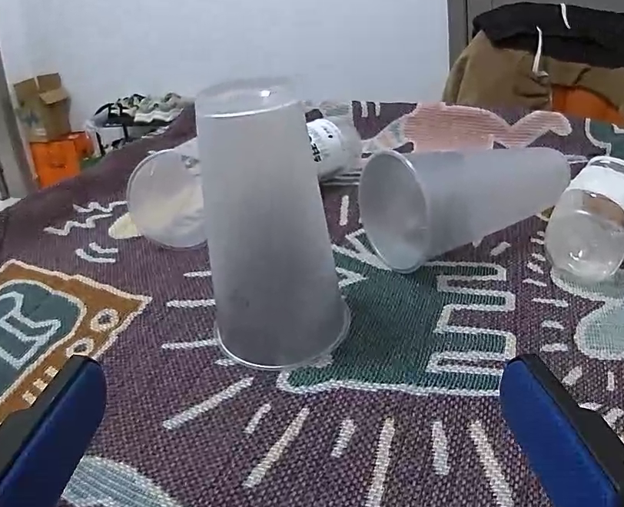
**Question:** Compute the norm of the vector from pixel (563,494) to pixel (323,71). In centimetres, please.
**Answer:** ~194.4 cm

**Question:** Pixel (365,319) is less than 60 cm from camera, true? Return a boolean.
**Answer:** true

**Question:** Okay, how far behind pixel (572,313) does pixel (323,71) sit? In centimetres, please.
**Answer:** ~157.1 cm

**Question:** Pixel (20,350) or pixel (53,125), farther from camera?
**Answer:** pixel (53,125)

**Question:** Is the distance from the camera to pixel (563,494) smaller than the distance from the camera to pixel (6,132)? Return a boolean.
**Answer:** true

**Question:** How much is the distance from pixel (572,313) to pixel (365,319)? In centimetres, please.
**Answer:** ~13.9 cm

